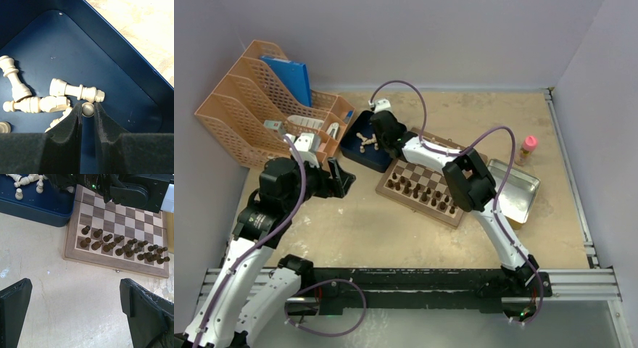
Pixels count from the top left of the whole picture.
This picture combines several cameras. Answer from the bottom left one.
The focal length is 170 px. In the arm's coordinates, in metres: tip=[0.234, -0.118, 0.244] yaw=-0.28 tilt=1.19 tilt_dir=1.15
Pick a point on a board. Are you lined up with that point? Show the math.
Board: pixel (122, 219)
Where the gripper would land if it went straight down: (42, 300)
Offset right in the image ≈ 0.182 m
Offset up in the image ≈ 0.209 m
Image right, in the arm's axes = (cos(yaw), sin(yaw)) = (cos(-0.28), sin(-0.28)) = (0.961, -0.276)
Image up, in the arm's axes = (-sin(yaw), cos(yaw)) = (0.276, 0.961)
Move = offset right × image right + offset up × image up = 0.182 × (0.961, -0.276) + 0.209 × (0.276, 0.961) = (0.233, 0.151) m
New position = tip + move = (0.234, -0.118) + (0.233, 0.151) = (0.467, 0.033) m
Distance to move = √(0.233² + 0.151²) = 0.278 m
Lined up (within 0.02 m)? 0.278 ≥ 0.02, so no
